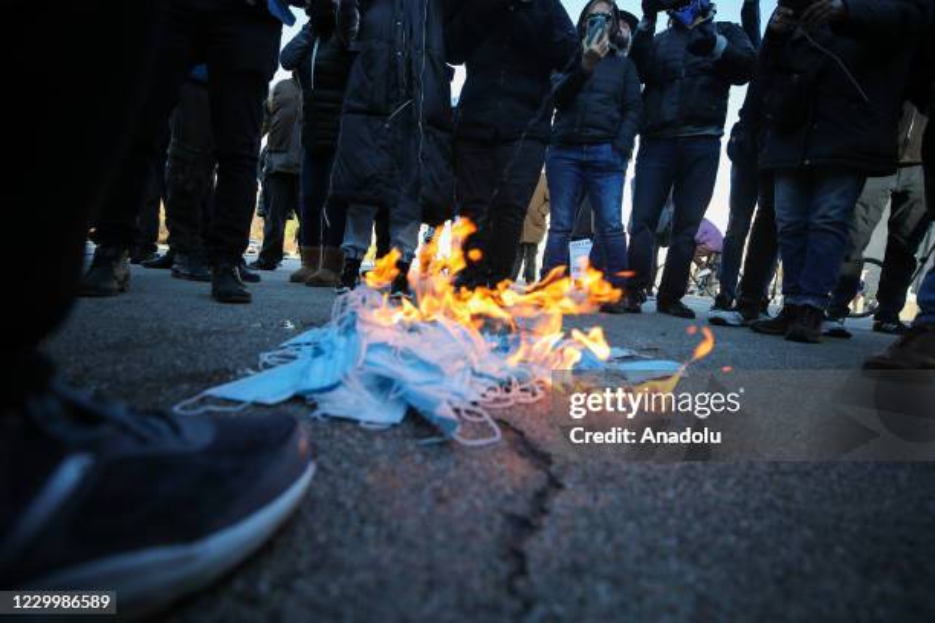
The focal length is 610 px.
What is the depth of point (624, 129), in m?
2.88
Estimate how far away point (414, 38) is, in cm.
222.0
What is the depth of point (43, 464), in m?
0.55
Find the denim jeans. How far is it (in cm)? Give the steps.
Position in the image: (688, 200)
Opposite edges: (659, 295), (685, 136)
Apparent size = sqrt((685 - 659)^2 + (295 - 136)^2) = 161 px
Real size ≈ 76.0 cm
Distance from the camera = focal length * real size / apparent size = 610 * 76.0 / 161 = 288.0 cm
